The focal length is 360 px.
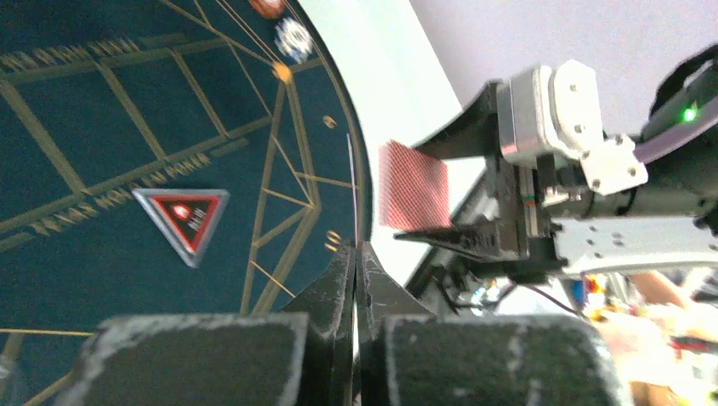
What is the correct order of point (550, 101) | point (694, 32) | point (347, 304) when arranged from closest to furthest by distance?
1. point (347, 304)
2. point (550, 101)
3. point (694, 32)

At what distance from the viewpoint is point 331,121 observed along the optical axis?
44.8 cm

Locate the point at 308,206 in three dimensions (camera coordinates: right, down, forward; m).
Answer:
(-0.058, 0.003, 0.397)

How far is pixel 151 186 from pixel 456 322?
0.314 meters

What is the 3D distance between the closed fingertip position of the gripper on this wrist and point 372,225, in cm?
31.1

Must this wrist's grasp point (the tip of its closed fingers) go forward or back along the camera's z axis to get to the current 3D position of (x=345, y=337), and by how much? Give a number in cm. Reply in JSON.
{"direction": "back", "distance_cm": 8.7}

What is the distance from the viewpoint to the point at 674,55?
0.566 metres

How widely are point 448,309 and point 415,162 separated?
0.320m

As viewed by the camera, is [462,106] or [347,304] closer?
[347,304]

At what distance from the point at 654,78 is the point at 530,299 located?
44.1 centimetres

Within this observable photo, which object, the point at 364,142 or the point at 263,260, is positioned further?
the point at 364,142

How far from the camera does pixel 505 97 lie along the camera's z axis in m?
0.179

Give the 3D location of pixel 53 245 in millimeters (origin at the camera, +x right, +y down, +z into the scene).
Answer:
(-206, 28, 241)

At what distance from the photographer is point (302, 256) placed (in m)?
0.377

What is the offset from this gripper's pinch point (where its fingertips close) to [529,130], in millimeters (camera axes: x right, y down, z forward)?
(78, -51, 14)

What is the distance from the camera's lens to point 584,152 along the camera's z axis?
163 mm

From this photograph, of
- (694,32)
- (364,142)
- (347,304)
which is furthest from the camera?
(694,32)

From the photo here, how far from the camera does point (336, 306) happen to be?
80mm

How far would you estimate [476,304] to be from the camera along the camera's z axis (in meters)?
0.586

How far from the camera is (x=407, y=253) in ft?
1.661

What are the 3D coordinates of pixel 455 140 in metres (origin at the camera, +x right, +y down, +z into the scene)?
(0.071, -0.047, 0.273)

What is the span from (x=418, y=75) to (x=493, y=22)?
0.195 m

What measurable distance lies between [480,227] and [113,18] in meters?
0.336

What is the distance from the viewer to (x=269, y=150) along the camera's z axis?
0.378m

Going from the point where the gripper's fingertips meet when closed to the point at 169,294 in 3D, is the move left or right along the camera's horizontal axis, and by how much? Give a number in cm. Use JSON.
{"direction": "left", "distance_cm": 14.8}

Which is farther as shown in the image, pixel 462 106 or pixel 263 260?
pixel 462 106

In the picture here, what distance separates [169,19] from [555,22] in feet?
1.999
